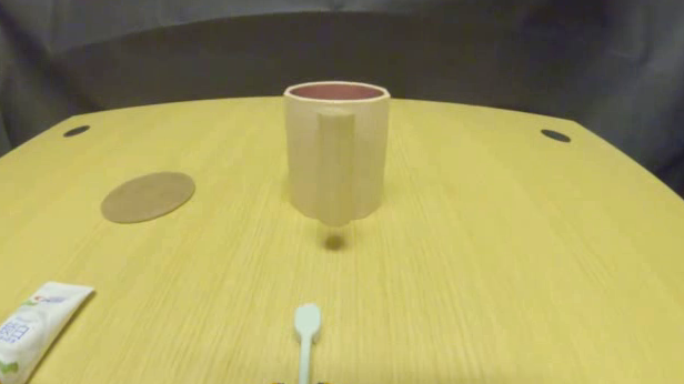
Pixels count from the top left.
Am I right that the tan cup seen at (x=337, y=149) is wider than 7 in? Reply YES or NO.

NO

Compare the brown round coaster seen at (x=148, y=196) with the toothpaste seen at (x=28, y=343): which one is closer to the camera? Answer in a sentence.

In the depth comparison of the brown round coaster seen at (x=148, y=196) and the toothpaste seen at (x=28, y=343), the closer one is the toothpaste.

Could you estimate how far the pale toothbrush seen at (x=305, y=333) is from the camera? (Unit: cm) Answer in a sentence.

The pale toothbrush seen at (x=305, y=333) lies at roughly 17.9 cm from the camera.

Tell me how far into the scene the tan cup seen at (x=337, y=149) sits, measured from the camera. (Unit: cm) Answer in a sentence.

The depth of the tan cup seen at (x=337, y=149) is 19.3 cm.

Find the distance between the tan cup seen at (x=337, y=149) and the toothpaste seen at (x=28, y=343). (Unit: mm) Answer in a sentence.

From the tan cup seen at (x=337, y=149) to the toothpaste seen at (x=28, y=343) it is 229 mm.

